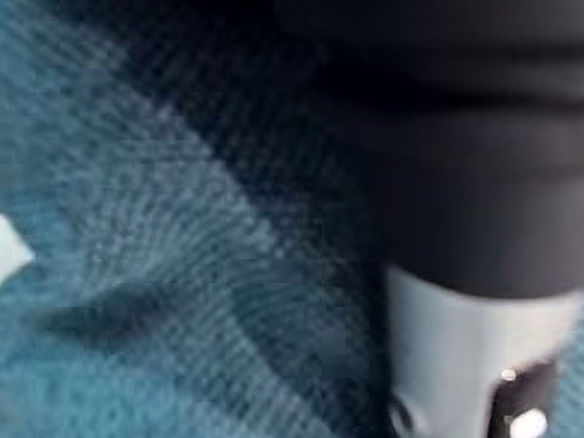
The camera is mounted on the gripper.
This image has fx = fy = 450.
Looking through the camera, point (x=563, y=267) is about 64 mm away.
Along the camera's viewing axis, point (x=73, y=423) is 80 mm out.
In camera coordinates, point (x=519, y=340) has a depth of 69 mm.
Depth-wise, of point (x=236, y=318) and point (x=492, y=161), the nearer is point (x=492, y=161).
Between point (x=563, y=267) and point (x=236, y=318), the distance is 49 mm.
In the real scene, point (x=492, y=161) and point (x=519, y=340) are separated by 28 mm, point to point.
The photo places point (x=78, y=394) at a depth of 80 mm.
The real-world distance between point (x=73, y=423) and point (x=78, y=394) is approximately 5 mm.
